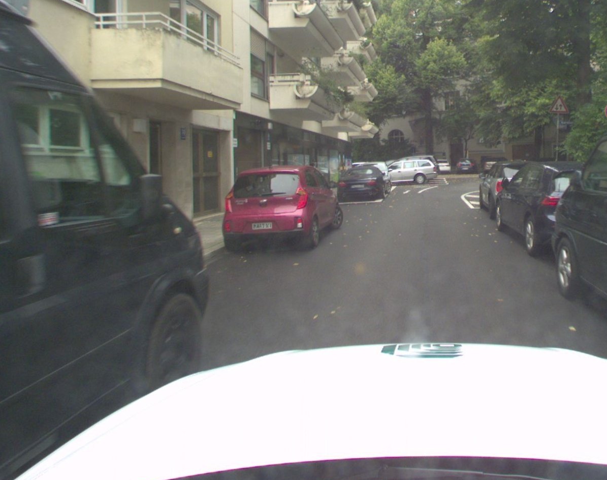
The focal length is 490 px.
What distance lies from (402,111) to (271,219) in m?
42.0

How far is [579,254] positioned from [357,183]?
533 inches

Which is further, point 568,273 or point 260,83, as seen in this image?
point 260,83

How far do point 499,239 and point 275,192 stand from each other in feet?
13.7

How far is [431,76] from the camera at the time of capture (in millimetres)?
39320

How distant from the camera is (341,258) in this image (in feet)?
26.5

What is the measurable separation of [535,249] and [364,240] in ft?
10.6

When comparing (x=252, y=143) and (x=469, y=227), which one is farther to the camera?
(x=252, y=143)

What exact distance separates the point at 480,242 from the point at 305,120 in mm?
14789

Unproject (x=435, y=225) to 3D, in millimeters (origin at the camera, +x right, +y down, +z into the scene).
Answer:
(2860, -257, 10603)

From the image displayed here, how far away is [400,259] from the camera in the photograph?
7.36 m

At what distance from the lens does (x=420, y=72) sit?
41.0m

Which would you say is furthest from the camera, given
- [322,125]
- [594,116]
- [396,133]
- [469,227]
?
[396,133]

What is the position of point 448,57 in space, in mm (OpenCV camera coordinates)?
(12128, -15168, 39137)

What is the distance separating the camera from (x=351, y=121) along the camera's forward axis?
2585cm

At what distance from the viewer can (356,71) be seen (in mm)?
26380

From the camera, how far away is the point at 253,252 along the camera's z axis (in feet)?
28.8

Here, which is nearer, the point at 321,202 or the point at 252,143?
the point at 321,202

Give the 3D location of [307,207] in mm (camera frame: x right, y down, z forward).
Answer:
(85, -546, 8855)

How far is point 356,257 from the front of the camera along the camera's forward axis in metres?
7.81

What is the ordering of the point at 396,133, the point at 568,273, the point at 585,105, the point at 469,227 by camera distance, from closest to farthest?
1. the point at 568,273
2. the point at 469,227
3. the point at 585,105
4. the point at 396,133

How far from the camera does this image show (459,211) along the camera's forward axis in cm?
1325

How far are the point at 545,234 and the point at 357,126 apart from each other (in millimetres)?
21843
